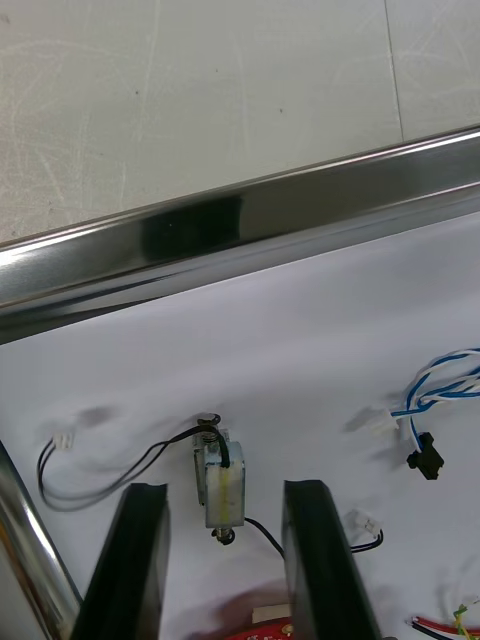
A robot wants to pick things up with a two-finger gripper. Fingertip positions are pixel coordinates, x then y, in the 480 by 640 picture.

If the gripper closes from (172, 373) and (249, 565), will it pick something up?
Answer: Yes

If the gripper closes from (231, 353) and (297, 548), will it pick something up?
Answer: No

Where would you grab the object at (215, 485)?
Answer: [[161, 478], [273, 472]]

